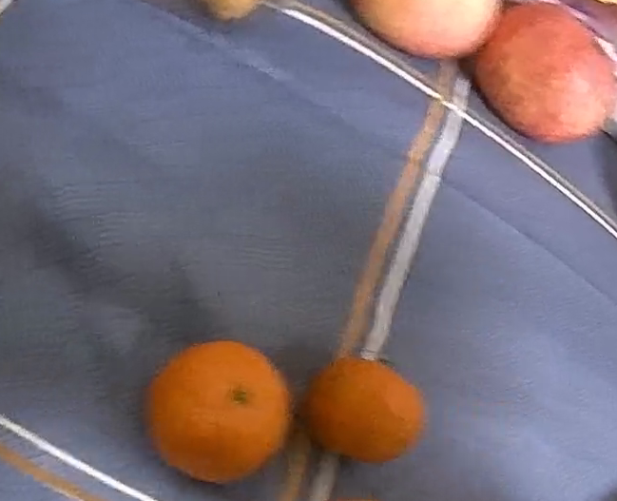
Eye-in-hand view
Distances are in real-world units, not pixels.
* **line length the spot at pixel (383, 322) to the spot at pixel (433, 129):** 10.7 cm
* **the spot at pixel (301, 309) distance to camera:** 20.0 cm
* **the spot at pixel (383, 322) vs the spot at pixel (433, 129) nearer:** The spot at pixel (383, 322)
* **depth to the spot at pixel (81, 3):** 22.5 cm
